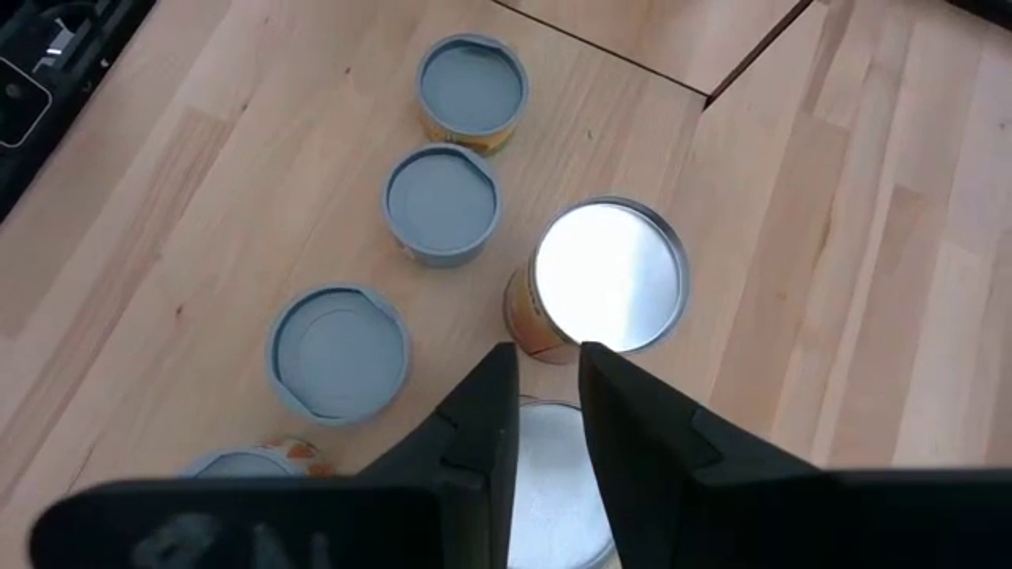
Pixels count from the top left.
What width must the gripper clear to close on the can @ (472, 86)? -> Approx. 6.5cm
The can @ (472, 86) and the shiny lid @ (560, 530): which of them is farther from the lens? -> The can
